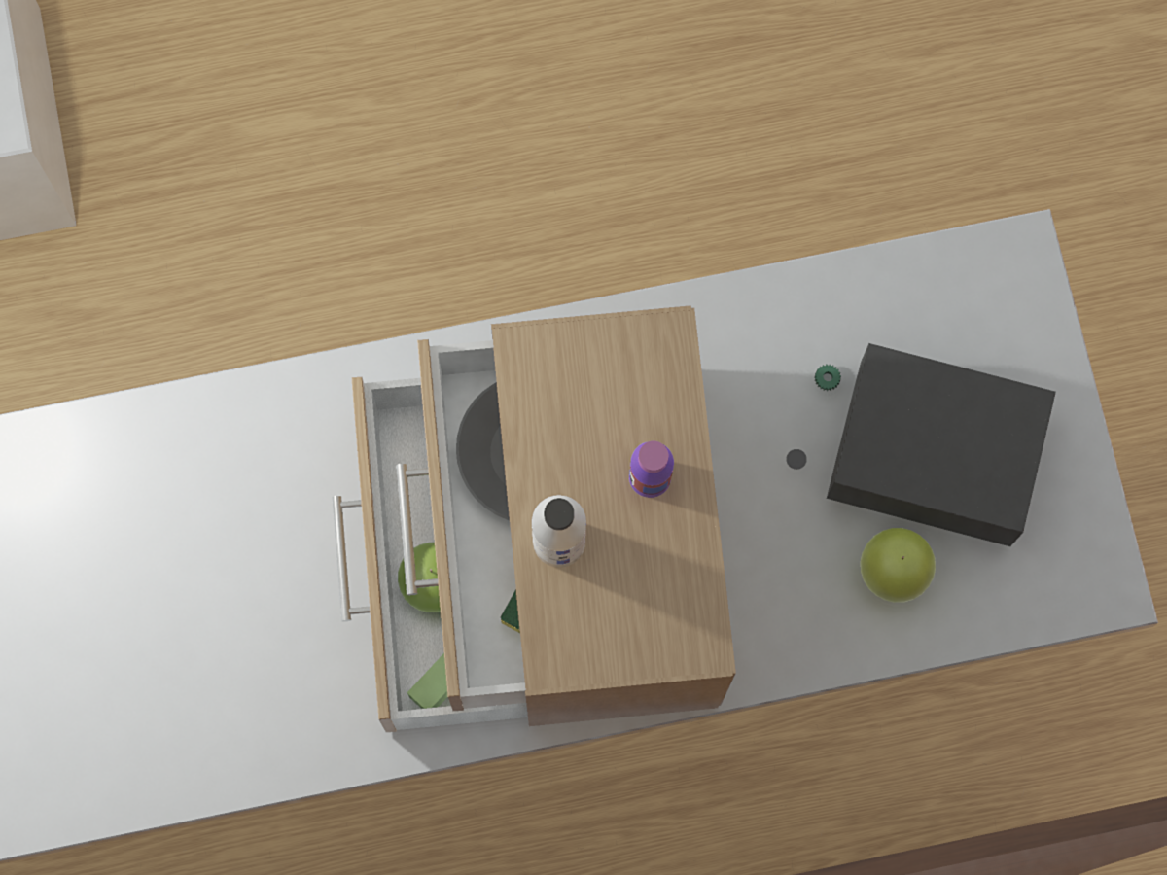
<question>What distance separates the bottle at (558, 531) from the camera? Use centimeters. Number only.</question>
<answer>249</answer>
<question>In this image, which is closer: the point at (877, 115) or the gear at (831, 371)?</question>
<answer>gear at (831, 371)</answer>
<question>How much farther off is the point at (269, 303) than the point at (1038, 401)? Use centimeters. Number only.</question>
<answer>99</answer>
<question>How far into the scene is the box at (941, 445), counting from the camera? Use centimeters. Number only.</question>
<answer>282</answer>
